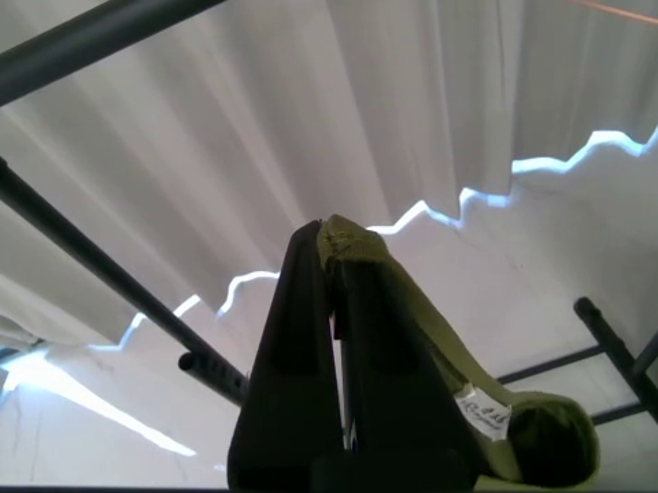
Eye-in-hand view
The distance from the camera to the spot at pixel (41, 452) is 1.34m.
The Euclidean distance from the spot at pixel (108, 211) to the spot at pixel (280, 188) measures 0.45m.
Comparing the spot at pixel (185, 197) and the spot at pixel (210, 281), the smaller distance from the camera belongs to the spot at pixel (185, 197).
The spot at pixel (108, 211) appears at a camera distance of 1.11m.
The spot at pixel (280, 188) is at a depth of 1.21m.
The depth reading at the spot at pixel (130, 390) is 1.39m.
